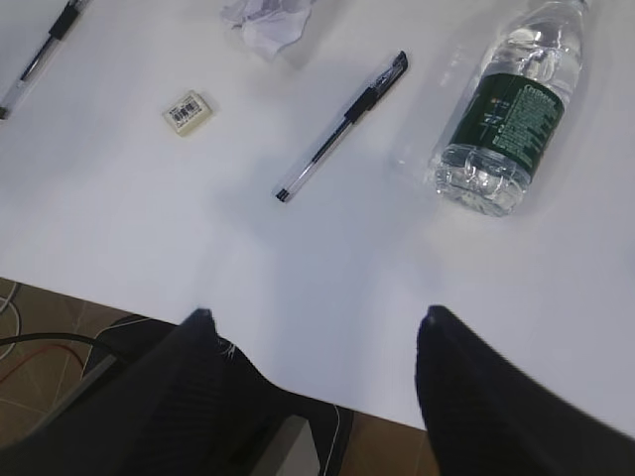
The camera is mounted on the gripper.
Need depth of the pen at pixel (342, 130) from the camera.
380 mm

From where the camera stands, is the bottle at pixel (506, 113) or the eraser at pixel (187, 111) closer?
The bottle

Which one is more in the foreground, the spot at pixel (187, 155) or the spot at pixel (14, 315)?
The spot at pixel (187, 155)

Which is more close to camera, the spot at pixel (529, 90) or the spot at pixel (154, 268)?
The spot at pixel (529, 90)

